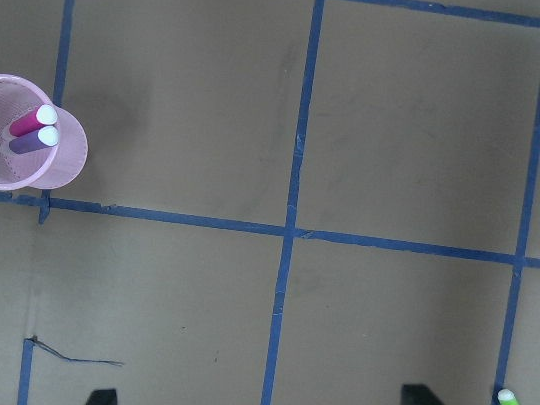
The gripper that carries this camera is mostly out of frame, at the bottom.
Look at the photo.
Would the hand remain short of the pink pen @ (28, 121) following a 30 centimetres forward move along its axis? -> no
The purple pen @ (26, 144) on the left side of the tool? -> yes
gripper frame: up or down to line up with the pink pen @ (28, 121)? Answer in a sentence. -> In the gripper's frame, pointing straight at the pink pen @ (28, 121) requires the gripper to move up.
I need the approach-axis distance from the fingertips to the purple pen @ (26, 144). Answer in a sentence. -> The fingertips would draw level with the purple pen @ (26, 144) after a forward move of 226 millimetres.
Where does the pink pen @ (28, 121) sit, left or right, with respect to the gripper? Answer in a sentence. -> To line up with the pink pen @ (28, 121), the gripper must shift left.
